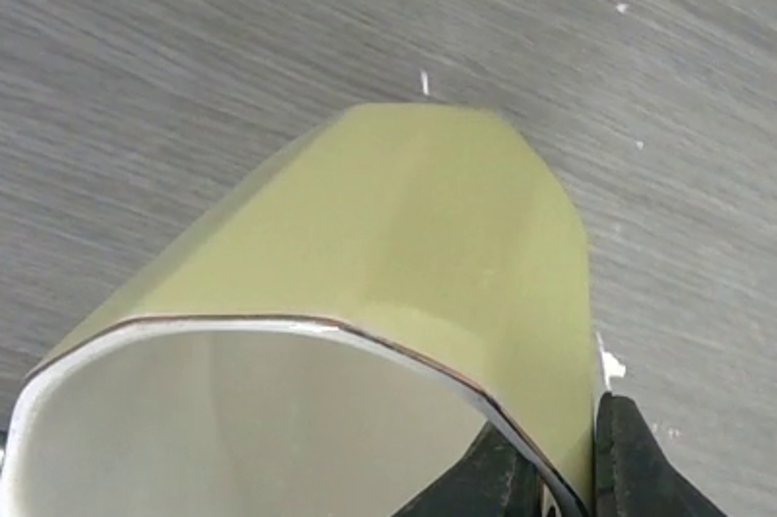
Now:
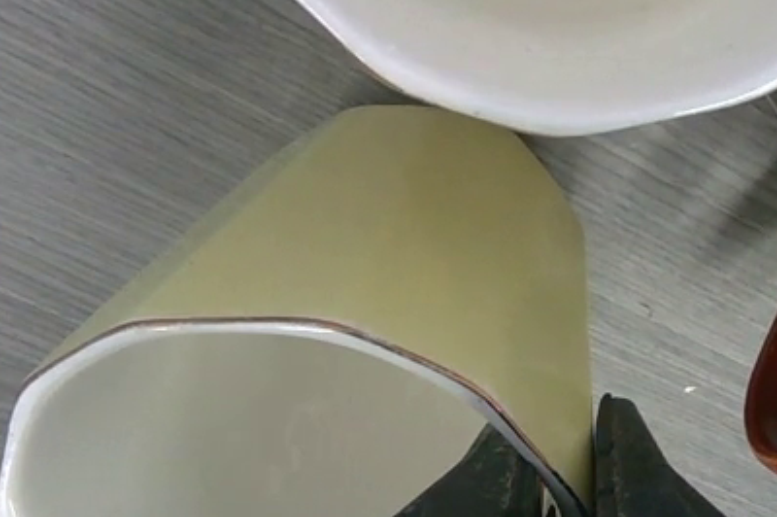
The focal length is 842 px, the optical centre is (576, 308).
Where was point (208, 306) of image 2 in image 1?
moved
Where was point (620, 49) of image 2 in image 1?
out of view
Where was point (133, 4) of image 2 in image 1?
out of view
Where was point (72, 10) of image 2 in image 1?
out of view
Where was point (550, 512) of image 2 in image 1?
on the gripper
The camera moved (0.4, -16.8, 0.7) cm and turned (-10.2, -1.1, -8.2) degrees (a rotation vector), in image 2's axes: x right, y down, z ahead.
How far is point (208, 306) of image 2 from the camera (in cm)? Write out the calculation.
Same point in image 1: it moved, so can't triangulate
Estimated depth ~ 9.8 cm
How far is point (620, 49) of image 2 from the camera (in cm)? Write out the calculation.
Same point in image 1: out of view, so can't triangulate
Estimated depth ~ 9.4 cm
